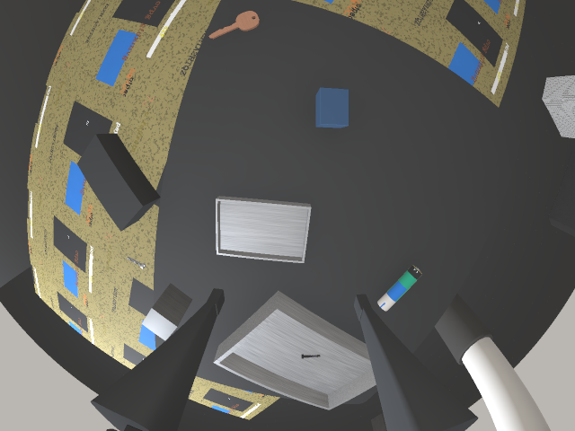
The battery located at 400,287 is at a depth of 25.4cm.
Of the point at 457,183 and the key located at 241,23, the more distant from the viewpoint is the point at 457,183.
The block located at 331,108 has a depth from the camera of 17.8cm.
Relative to the camera, the bolt located at 137,262 sits at a depth of 26.4cm.
Straight-line distance, the block located at 331,108 to the key located at 241,23: 13.4cm.
Between the point at 289,312 and the point at 370,134, the one that comes first in depth is the point at 370,134.
